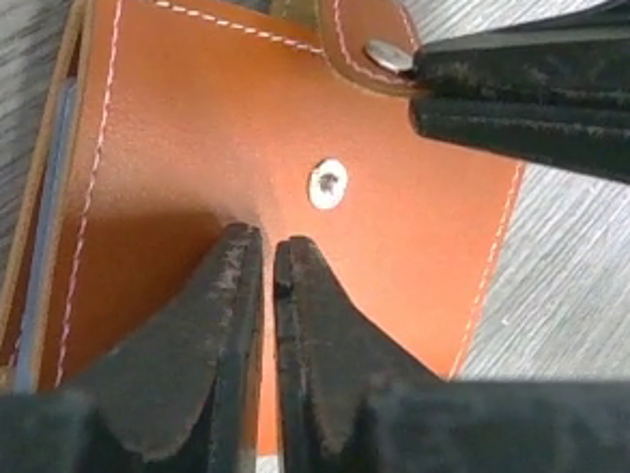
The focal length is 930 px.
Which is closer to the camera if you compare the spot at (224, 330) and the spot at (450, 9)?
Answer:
the spot at (224, 330)
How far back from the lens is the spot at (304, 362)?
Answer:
9.0 centimeters
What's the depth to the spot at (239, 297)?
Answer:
11.3 centimeters
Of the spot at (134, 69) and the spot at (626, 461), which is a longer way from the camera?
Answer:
the spot at (134, 69)
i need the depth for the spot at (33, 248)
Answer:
13.0 centimeters
